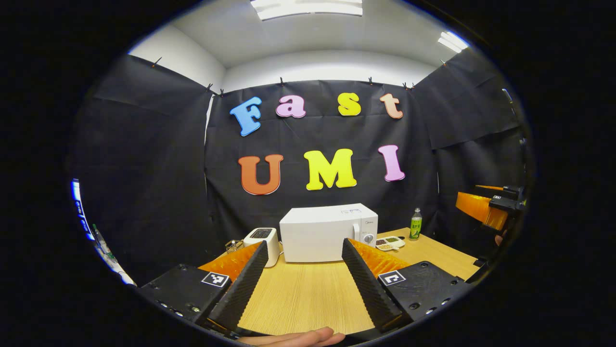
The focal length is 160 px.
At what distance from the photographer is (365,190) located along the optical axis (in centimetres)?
97.8

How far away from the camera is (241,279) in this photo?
2.71 inches

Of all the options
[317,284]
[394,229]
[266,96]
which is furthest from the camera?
[266,96]

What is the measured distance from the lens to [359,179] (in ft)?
3.26

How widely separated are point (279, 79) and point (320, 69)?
1.320 feet

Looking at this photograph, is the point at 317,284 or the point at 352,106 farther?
the point at 352,106

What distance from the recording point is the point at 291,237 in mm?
577

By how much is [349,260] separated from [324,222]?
467 millimetres

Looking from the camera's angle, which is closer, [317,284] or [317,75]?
[317,284]

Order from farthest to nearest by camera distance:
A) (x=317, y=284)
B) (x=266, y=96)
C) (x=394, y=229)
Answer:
(x=266, y=96)
(x=394, y=229)
(x=317, y=284)

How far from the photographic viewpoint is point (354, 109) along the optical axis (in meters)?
1.05

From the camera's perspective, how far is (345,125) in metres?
1.04

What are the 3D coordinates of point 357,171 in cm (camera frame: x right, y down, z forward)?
(35.5, -3.7, 100.4)

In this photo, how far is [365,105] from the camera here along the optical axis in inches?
41.23

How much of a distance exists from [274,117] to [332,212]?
2.763 feet

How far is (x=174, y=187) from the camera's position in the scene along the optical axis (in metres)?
0.67

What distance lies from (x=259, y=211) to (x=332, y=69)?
151.0 centimetres

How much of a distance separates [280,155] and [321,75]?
917mm

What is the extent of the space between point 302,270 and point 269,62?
6.252ft

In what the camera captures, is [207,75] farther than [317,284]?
Yes

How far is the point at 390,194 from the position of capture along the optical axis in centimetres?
95.5

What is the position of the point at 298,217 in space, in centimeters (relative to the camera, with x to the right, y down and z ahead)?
(-3.1, 20.5, 64.8)

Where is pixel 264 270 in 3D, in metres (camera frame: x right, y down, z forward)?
(-0.173, 0.452, 0.523)
